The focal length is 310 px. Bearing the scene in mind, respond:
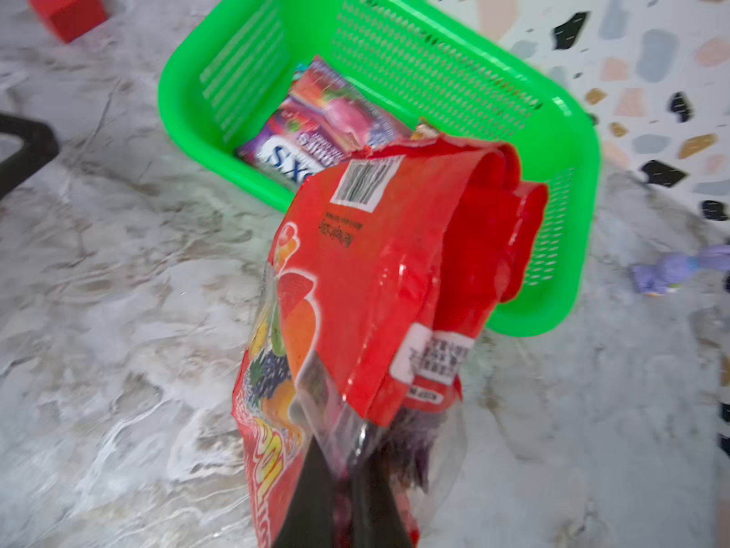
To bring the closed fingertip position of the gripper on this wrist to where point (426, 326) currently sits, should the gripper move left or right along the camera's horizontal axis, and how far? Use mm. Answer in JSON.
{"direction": "right", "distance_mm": 21}

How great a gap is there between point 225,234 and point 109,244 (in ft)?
0.339

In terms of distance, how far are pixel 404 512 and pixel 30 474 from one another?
1.007 feet

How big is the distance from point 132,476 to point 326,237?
0.875ft

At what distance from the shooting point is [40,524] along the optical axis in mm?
211

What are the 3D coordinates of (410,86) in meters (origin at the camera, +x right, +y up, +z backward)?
(0.054, 0.210, -0.374)

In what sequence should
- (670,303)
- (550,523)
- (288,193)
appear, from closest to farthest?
1. (288,193)
2. (550,523)
3. (670,303)

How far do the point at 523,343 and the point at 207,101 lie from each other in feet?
1.295

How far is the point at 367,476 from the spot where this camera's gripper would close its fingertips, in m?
0.023

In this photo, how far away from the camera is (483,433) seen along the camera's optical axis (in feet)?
1.046

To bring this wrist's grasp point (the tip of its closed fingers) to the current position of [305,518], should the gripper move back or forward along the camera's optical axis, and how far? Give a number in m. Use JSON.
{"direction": "back", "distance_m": 0.035}

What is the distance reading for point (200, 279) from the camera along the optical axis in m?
0.286

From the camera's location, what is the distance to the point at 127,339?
25.6cm

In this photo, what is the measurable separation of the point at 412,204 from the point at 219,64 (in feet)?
0.898

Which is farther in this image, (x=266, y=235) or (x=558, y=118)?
(x=558, y=118)

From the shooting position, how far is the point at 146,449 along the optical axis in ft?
0.786

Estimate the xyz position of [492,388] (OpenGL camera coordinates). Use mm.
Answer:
(133, -112, -334)

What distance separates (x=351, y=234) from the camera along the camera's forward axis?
101 millimetres

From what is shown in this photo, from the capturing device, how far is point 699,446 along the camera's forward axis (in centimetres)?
38.0

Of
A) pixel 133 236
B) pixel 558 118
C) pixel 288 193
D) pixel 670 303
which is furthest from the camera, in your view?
pixel 670 303

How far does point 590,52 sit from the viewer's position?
41.0cm

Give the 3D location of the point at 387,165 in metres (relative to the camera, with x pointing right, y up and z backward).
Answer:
(0.007, 0.035, -0.107)

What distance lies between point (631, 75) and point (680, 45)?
4.5cm

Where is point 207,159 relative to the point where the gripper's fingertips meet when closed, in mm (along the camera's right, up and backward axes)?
(-110, 129, -123)

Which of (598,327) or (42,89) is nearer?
(42,89)

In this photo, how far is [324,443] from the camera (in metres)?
0.080

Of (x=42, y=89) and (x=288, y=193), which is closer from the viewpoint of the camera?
(x=288, y=193)
